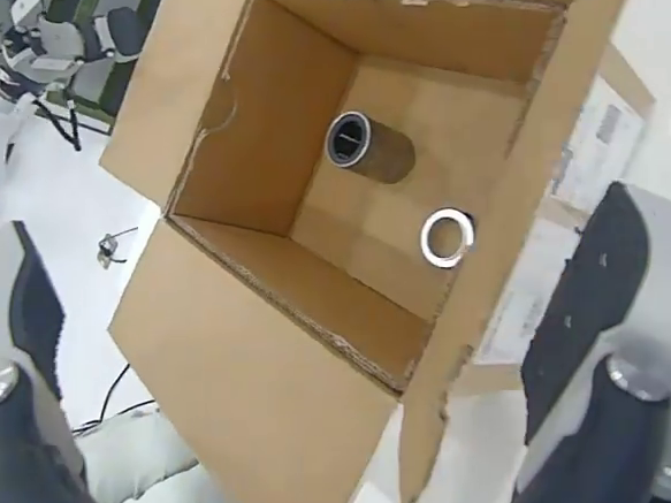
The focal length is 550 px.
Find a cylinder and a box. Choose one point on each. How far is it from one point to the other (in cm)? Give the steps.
Cylinder: at (372, 149), depth ≈ 49.0 cm
Box: at (250, 105), depth ≈ 53.2 cm
Offset in the image plane ≈ 12.2 cm
Depth offset = 53.2 - 49.0 = 4.2 cm
Total distance = √(offset in the image plane² + depth offset²) = √(12.2² + 4.2²) = 12.9 cm
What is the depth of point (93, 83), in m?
2.061
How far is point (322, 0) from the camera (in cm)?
45.1
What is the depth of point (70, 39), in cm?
57.6
